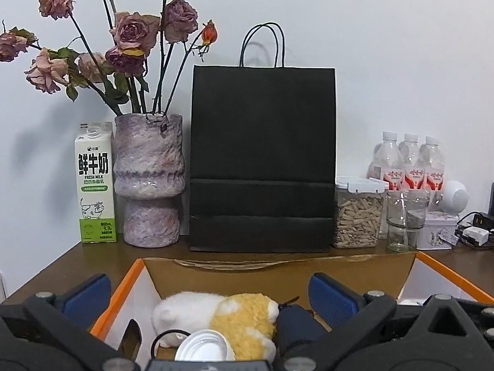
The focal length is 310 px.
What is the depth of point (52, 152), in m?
0.661
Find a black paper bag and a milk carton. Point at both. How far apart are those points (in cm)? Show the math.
Black paper bag: at (262, 148), depth ≈ 52.1 cm
Milk carton: at (96, 216), depth ≈ 57.3 cm
Difference across the image ≈ 33.1 cm
Depth difference = 57.3 − 52.1 = 5.2 cm
Straight-line distance = √(difference across the image² + depth difference²) = √(33.1² + 5.2²) = 33.5 cm
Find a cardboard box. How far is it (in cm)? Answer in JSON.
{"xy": [407, 276], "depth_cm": 31.7}
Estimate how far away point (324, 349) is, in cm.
6.5
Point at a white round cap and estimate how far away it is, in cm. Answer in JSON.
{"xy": [207, 345], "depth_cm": 19.8}
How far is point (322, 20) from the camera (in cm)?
56.5
